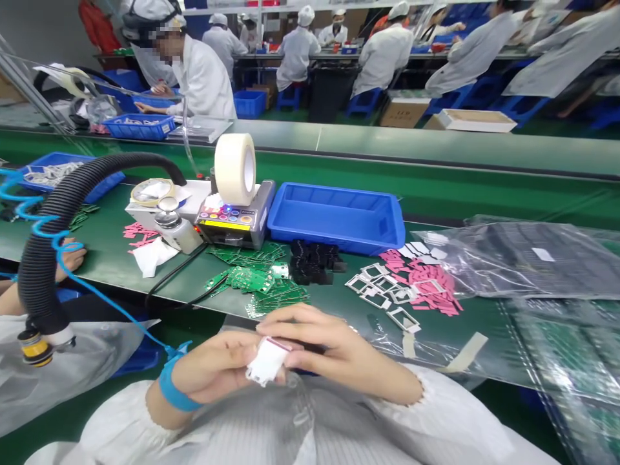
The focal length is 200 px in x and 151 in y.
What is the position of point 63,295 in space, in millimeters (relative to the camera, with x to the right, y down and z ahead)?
(-789, 283, 456)

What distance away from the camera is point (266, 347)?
186 mm

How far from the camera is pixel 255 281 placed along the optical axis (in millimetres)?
353

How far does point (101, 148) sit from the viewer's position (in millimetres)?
757

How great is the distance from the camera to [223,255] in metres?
0.378

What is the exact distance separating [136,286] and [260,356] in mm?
305

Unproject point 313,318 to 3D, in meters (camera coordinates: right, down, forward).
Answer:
(0.002, 0.118, 0.222)

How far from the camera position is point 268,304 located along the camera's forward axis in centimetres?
33.6

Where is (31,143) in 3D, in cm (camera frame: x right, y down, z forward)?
(-137.9, -60.7, 63.1)

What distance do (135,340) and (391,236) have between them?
34.57 inches

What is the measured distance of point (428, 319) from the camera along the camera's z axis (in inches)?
16.16

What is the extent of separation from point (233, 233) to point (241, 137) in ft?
0.639

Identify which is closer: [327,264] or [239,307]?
[239,307]

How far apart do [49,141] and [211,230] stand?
1.250m

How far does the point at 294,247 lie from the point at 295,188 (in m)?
0.192

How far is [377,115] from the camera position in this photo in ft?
12.276

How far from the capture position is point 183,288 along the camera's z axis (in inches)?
18.74

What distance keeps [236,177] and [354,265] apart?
329 mm

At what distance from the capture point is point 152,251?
345mm
